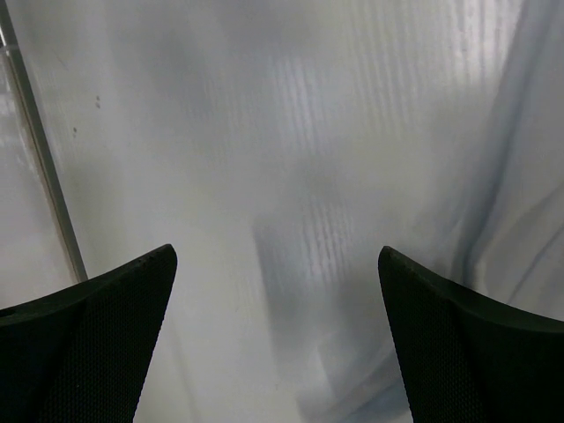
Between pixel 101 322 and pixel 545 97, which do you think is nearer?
pixel 101 322

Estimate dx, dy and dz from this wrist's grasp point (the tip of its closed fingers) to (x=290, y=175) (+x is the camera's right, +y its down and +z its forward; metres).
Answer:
(0.006, -0.037, 0.036)

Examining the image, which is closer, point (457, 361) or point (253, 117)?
point (457, 361)

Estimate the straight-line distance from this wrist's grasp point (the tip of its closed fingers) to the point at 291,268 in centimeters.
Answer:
5.4

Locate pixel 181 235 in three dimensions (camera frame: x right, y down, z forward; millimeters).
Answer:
(-76, 19, 240)

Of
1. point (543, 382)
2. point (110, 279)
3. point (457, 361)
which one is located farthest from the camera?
point (110, 279)

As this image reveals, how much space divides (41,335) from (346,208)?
134 millimetres

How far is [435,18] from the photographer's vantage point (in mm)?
136

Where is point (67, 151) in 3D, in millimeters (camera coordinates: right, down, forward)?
(-183, -48, 282)

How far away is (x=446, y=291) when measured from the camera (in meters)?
0.093

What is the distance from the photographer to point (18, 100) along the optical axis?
289mm

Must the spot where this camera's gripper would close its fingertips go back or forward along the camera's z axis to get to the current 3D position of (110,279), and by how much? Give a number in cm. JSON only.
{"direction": "back", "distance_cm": 4.8}

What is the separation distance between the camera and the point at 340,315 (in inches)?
7.59

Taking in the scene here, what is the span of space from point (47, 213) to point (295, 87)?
273mm

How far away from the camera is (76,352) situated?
8.0cm

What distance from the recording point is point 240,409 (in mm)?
259

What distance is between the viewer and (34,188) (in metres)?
0.310

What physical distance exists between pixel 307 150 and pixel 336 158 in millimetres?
16

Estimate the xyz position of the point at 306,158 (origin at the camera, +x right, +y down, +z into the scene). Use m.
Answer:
(0.008, -0.026, 0.178)

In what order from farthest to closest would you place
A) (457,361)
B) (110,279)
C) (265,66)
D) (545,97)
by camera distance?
(265,66), (545,97), (110,279), (457,361)

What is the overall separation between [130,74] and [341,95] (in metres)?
0.147

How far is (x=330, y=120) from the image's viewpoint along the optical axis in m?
0.167

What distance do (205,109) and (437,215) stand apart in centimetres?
13.8

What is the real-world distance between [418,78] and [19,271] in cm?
44.3

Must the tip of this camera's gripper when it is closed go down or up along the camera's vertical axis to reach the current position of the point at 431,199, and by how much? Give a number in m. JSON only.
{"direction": "up", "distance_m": 0.023}

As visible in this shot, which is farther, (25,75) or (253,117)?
(25,75)

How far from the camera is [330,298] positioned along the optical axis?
193 millimetres
